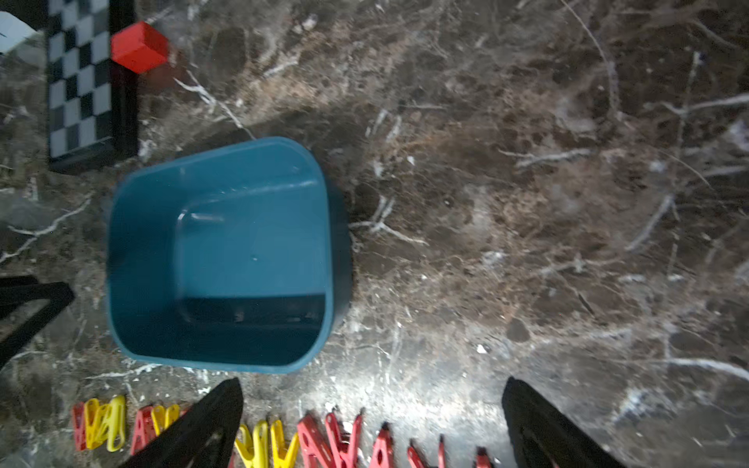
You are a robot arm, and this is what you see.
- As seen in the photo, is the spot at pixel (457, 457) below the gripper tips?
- Yes
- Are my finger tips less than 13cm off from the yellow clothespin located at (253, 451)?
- No
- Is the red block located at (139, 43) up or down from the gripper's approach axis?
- Up
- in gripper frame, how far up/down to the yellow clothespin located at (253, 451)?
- 21.0cm down
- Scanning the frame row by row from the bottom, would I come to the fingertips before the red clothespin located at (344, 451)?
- No
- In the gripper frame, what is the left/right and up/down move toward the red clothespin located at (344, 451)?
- 2.4cm left, then 17.3cm down
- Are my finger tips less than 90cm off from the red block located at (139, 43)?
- Yes
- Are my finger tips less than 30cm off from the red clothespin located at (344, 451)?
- Yes
